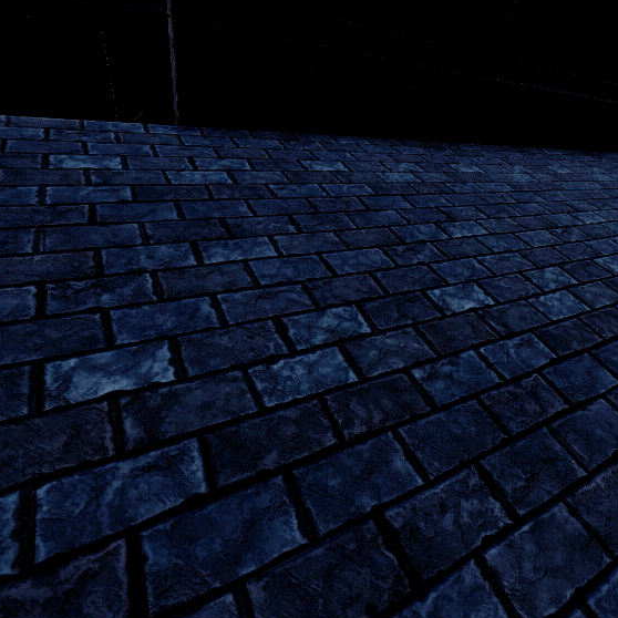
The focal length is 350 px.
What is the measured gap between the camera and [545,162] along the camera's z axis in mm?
4042

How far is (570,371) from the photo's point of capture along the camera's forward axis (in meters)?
1.46

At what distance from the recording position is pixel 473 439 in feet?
3.70

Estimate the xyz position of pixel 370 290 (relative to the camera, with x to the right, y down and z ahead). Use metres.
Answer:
(0.28, -0.08, 1.62)

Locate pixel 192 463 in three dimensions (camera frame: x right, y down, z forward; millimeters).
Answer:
(-305, 406, 921)

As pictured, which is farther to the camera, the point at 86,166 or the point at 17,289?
the point at 86,166

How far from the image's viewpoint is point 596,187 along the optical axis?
12.0 feet

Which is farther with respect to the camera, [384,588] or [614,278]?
[614,278]

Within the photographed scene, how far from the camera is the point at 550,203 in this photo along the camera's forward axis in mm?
3021

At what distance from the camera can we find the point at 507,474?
41.5 inches

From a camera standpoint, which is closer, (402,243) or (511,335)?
(511,335)

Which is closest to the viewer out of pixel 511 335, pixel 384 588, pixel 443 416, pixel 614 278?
pixel 384 588

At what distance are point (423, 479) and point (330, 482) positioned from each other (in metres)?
0.28

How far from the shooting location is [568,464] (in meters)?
1.12

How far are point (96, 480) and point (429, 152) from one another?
362 centimetres

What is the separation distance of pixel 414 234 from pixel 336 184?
68 cm

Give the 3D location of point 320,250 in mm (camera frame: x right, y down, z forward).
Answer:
(60, -289, 1791)

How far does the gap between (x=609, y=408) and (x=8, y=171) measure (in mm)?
2883

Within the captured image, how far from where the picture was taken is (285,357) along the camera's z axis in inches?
48.9

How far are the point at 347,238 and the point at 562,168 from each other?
3.54m

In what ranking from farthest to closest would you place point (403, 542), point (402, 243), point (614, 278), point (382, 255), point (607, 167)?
point (607, 167)
point (614, 278)
point (402, 243)
point (382, 255)
point (403, 542)

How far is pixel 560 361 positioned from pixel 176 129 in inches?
109

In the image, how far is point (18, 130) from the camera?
2142 millimetres
